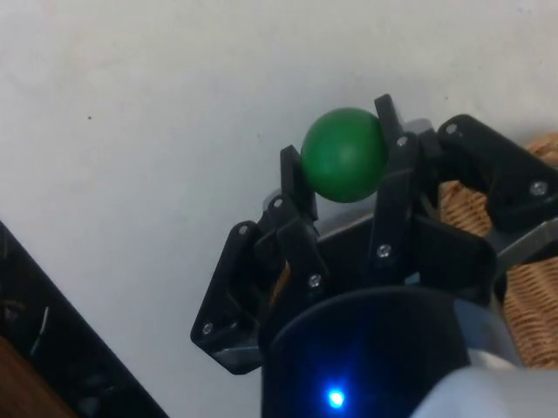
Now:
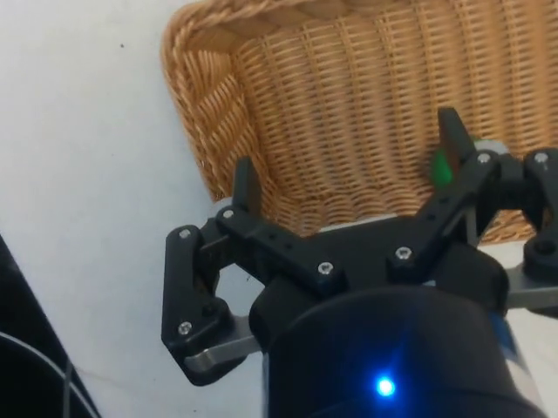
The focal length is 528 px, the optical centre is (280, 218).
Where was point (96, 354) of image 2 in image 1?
out of view
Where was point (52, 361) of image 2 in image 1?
out of view
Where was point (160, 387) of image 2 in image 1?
out of view
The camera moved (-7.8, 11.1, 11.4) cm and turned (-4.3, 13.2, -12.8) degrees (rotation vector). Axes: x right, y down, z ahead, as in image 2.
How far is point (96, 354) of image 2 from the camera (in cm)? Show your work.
Same point in image 1: out of view, so can't triangulate
Depth ≈ 57.6 cm
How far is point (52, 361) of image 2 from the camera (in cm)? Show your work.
Same point in image 1: out of view, so can't triangulate
Depth ≈ 63.0 cm
